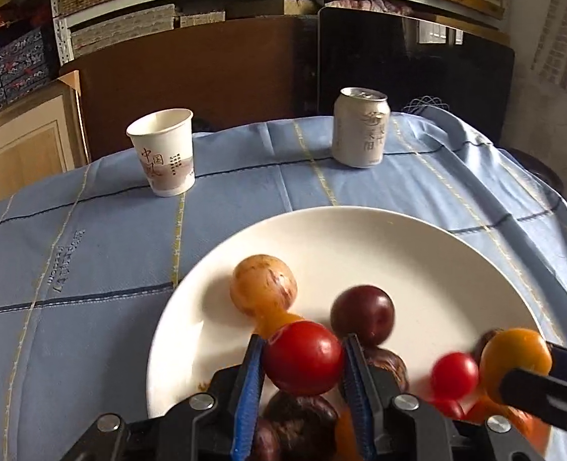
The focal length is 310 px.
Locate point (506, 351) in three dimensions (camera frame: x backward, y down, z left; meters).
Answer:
(-0.122, 0.060, -0.117)

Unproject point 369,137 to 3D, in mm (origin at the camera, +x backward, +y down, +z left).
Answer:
(-340, -109, -98)

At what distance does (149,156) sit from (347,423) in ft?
0.97

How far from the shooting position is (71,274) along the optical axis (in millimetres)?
250

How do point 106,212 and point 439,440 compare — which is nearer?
point 439,440

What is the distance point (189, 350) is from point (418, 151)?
0.40 metres

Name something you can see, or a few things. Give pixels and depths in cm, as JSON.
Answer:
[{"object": "red tomato", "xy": [304, 359], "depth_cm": 10.1}, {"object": "table", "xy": [54, 289], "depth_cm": 23.5}]

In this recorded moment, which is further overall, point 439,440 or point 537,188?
point 537,188

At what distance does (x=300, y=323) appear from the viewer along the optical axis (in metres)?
0.11

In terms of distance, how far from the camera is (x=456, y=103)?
3.669 feet

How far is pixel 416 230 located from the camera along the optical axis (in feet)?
0.78

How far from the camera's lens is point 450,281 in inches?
8.57

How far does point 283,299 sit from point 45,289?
24.0cm

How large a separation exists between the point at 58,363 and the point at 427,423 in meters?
0.25

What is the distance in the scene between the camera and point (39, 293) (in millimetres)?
231

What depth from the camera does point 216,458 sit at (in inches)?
2.36

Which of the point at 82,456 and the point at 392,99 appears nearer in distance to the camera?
the point at 82,456

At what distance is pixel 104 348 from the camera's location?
19.3 cm
